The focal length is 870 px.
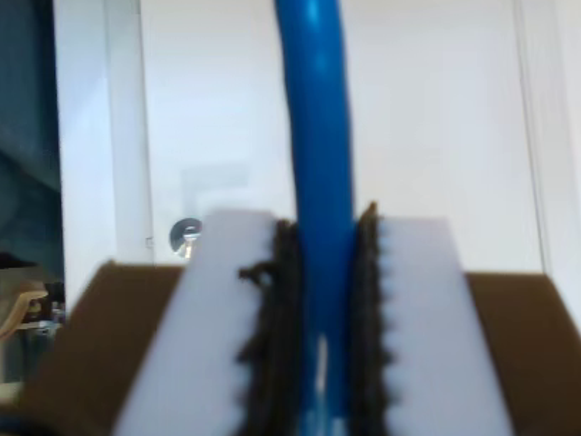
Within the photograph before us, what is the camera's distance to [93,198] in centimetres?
155.1

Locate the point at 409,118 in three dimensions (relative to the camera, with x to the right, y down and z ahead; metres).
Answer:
(0.221, -0.185, 1.607)

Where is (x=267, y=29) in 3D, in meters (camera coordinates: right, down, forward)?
(-0.043, -0.352, 1.635)

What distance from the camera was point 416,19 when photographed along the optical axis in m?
1.646

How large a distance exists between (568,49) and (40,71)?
0.978m

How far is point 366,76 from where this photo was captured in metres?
1.611

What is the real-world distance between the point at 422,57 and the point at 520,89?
0.201 m

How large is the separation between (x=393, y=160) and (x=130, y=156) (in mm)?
474

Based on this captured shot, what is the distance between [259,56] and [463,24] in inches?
15.58

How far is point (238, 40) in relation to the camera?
5.345 feet

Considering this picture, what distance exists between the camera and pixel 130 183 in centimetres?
156.8

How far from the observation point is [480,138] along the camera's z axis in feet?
5.308

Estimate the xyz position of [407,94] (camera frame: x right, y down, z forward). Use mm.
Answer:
(219, -231, 1615)

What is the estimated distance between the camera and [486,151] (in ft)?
5.299

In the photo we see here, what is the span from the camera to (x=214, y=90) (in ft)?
5.284

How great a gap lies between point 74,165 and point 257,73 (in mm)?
366

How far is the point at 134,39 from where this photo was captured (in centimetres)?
161.3

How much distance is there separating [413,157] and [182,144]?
0.422 meters
